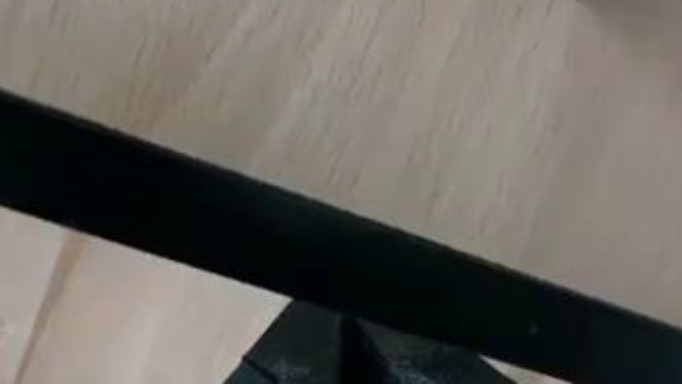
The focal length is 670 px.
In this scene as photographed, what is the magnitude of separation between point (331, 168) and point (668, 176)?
157mm

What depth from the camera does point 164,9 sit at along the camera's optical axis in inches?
9.13

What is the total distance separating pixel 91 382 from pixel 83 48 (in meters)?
0.124

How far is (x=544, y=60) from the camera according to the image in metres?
0.283

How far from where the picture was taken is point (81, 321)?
240 mm

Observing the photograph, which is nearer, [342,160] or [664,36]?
[342,160]

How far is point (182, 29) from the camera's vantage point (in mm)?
235

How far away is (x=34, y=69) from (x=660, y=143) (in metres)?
0.260

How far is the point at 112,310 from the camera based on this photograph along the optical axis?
243mm

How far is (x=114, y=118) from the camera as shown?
23.2 cm

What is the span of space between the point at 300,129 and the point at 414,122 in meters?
0.047

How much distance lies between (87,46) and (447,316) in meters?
0.183

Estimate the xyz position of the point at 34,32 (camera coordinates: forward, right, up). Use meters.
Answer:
(0.219, -0.106, 0.055)

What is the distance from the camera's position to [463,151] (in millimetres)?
278

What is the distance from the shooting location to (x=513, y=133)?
284 millimetres

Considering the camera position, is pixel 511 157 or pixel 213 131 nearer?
pixel 213 131

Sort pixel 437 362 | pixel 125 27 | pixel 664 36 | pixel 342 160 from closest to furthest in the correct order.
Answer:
pixel 437 362
pixel 125 27
pixel 342 160
pixel 664 36

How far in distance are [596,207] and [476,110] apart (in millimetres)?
73

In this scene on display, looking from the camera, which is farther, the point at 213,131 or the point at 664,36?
the point at 664,36

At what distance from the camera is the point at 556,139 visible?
11.45 inches

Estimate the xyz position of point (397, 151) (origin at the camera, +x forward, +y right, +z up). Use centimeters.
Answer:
(26.9, 2.2, 1.6)

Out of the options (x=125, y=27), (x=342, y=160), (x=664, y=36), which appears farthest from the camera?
(x=664, y=36)

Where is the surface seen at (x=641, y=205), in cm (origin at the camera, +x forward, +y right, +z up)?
(31.0, 13.1, -0.6)
